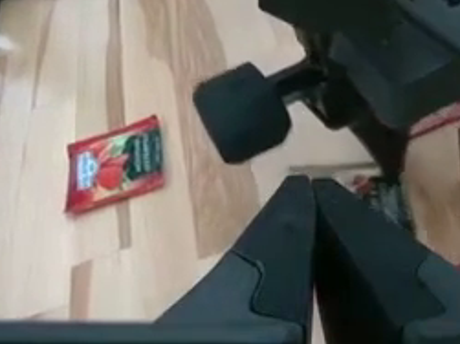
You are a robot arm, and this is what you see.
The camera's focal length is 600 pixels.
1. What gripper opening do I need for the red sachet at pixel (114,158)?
7.4 cm
